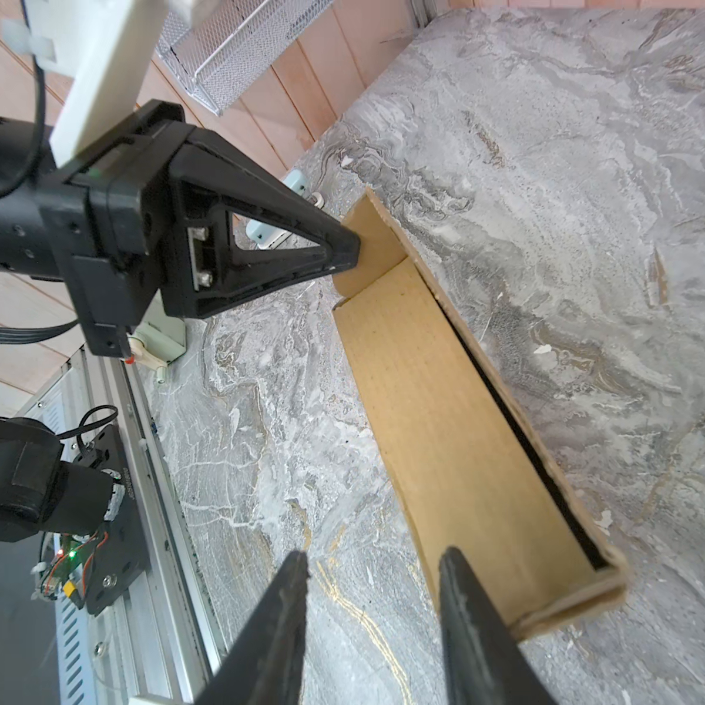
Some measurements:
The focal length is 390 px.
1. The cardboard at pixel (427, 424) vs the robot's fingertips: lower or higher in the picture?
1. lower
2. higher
2.
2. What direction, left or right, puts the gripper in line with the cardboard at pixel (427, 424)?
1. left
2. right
2.
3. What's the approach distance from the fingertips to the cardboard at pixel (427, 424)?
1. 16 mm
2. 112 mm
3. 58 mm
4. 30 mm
3.
